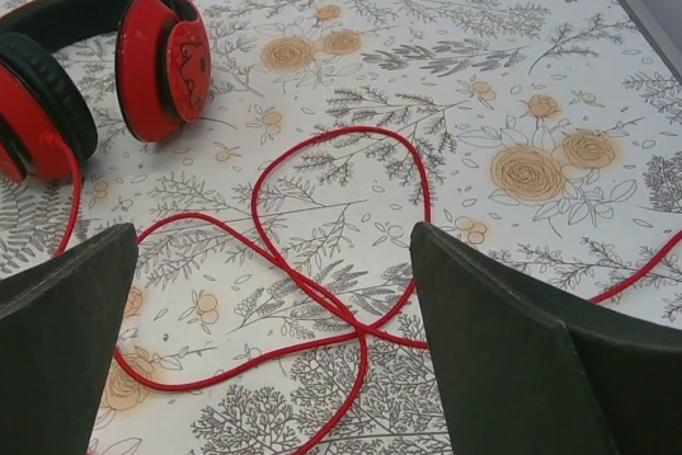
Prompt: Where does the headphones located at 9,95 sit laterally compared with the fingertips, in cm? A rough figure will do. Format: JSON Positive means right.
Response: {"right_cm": -14}

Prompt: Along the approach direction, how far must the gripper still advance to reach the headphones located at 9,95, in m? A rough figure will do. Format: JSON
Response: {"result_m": 0.11}

